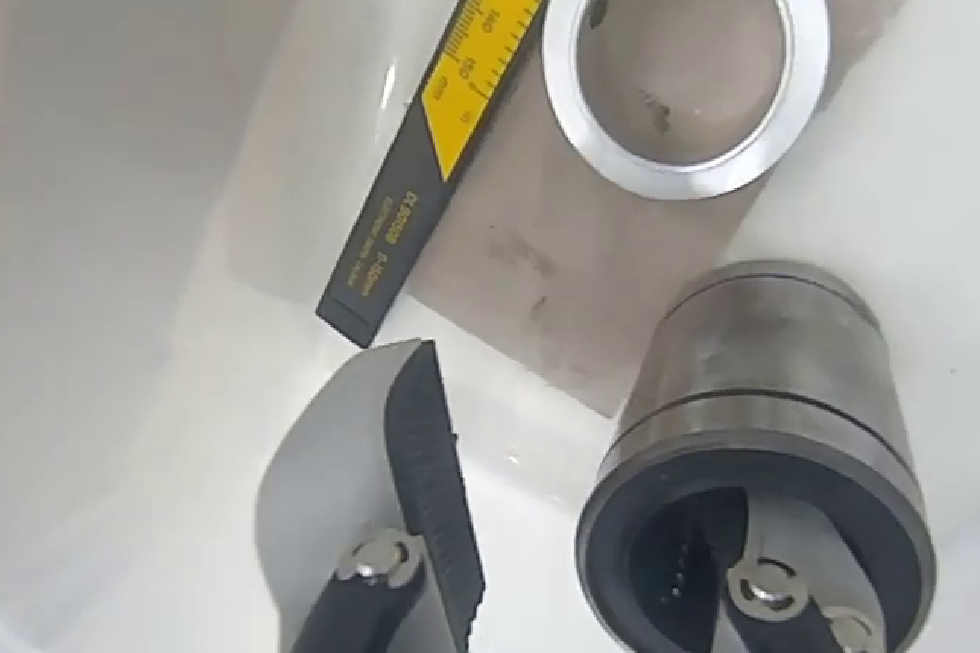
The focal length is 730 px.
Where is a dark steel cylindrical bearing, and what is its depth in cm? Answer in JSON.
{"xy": [763, 381], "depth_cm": 11.5}
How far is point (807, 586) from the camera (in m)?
0.094
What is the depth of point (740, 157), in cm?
12.8
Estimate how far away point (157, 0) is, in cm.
13.4
